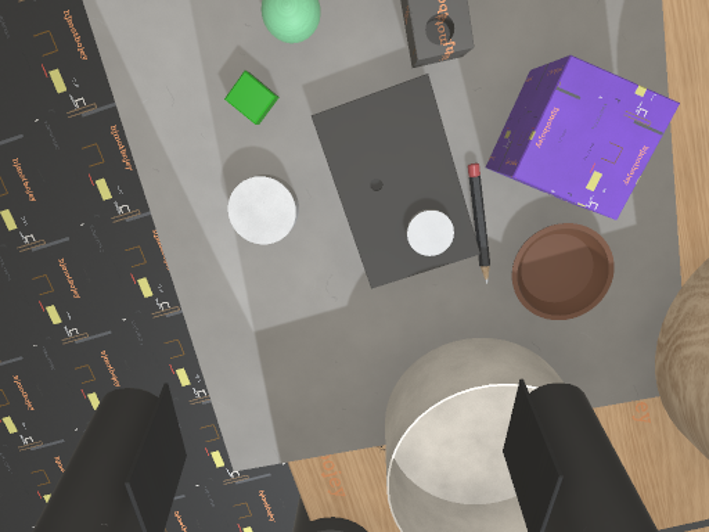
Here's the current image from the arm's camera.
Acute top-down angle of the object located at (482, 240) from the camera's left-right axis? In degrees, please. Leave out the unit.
80
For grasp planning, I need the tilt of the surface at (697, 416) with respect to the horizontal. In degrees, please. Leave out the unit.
89
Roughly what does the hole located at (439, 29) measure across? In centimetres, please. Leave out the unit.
2.0
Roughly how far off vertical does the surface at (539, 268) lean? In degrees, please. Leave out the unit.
90
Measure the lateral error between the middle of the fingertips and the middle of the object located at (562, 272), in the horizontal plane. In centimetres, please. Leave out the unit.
17.1
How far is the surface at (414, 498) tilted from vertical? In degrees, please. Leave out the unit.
1
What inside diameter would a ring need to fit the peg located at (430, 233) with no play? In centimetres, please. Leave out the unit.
3.7
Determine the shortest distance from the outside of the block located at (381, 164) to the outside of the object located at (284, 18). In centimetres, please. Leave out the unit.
5.2
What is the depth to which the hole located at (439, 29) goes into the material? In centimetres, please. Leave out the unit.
2.2
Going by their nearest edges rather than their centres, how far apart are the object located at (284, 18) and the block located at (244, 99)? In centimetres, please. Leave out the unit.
3.3
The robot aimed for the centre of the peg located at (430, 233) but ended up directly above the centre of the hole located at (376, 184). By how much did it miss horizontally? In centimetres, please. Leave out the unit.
5.7
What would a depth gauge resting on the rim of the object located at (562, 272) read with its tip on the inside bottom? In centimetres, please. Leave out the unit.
1.3
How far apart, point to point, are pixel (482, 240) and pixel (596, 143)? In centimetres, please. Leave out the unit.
12.2
